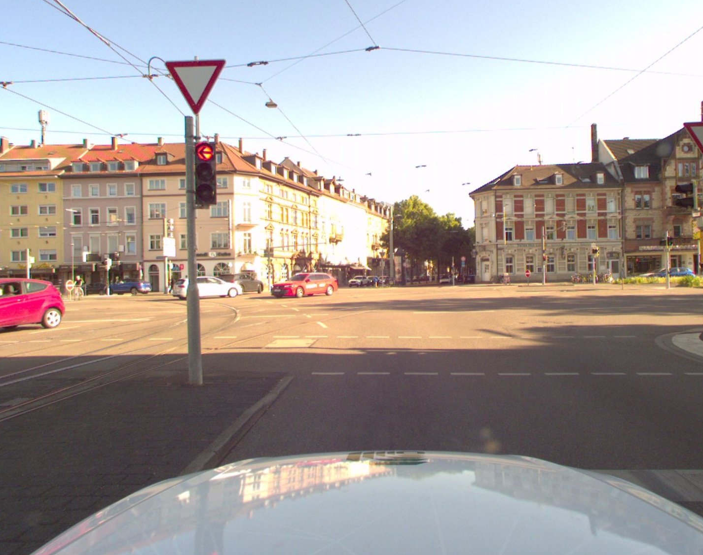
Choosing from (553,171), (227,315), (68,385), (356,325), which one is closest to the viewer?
(68,385)

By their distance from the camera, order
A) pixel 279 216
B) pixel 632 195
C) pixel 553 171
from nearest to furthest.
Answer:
1. pixel 632 195
2. pixel 553 171
3. pixel 279 216

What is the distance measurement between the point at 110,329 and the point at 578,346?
11.9m

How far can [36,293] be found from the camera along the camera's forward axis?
45.8 feet

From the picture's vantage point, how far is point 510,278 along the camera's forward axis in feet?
170

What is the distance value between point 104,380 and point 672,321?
1359cm

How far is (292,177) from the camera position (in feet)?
238

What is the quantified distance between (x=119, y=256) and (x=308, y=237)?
25.8 meters

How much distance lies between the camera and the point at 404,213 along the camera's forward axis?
68059mm

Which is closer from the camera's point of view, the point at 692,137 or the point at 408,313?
the point at 692,137

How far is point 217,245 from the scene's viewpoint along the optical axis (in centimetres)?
5930

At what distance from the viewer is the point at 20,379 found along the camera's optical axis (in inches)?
281

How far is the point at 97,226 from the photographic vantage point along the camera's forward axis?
60.3 metres

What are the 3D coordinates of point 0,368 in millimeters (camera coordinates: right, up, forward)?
(-5530, -1417, 7960)

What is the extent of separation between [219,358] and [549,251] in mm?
54506

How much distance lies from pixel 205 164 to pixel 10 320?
984 cm

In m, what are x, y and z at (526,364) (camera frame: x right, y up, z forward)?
(2.81, -1.37, 7.50)

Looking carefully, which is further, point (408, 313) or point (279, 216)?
point (279, 216)

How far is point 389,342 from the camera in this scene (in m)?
9.76

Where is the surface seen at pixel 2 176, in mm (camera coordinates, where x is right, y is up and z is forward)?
(-41954, 12149, 60282)

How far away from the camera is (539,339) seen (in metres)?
10.1

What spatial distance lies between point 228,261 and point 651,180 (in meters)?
51.5

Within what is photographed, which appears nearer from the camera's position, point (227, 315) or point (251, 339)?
point (251, 339)
